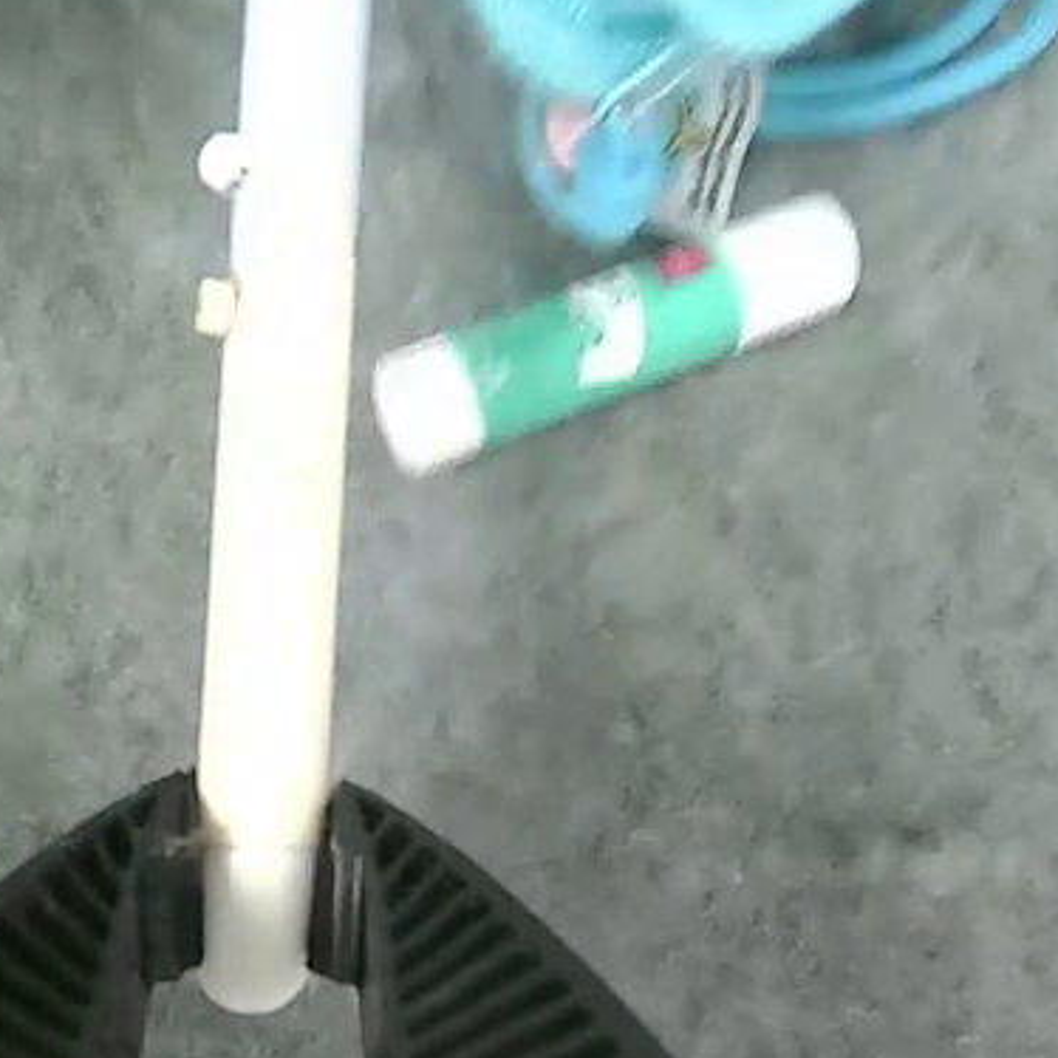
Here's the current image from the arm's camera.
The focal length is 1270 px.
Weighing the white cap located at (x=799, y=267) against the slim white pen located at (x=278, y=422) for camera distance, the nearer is the slim white pen.
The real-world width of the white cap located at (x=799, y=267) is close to 0.024 m.
